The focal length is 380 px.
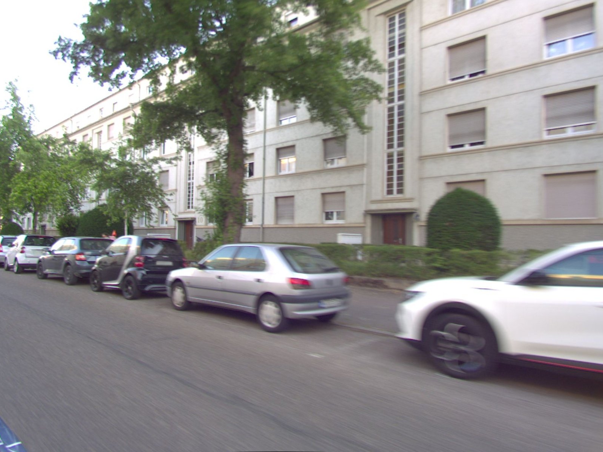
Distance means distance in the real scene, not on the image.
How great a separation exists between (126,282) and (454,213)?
8.88m

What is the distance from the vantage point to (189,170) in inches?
1192

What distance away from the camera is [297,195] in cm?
2233

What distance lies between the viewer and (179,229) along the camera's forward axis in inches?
1190

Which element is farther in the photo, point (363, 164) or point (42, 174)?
point (42, 174)

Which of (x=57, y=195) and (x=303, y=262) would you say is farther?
(x=57, y=195)

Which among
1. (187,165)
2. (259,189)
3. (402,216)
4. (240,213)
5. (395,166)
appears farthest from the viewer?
(187,165)

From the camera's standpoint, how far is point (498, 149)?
51.7ft

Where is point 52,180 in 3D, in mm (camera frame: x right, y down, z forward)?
(-18190, -3257, 26541)

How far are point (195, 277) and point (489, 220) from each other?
26.7 ft

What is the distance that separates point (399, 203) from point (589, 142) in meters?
7.34

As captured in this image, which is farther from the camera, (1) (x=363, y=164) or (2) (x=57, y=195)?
(2) (x=57, y=195)

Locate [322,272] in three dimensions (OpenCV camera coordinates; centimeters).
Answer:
(34, 72, 606)

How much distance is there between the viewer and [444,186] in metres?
17.1

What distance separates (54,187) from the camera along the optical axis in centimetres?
2611

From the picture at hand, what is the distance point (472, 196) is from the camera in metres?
11.0

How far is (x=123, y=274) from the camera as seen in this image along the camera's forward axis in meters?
8.91

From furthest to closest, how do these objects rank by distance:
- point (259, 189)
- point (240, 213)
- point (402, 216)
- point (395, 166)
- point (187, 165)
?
point (187, 165) > point (259, 189) > point (395, 166) > point (402, 216) > point (240, 213)

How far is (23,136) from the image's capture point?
1056 inches

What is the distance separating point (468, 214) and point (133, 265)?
351 inches

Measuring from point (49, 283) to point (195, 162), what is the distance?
18.8m

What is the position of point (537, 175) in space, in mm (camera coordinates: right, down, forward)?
(9038, -1892, 14911)

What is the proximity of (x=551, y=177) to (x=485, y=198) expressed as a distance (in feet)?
19.0
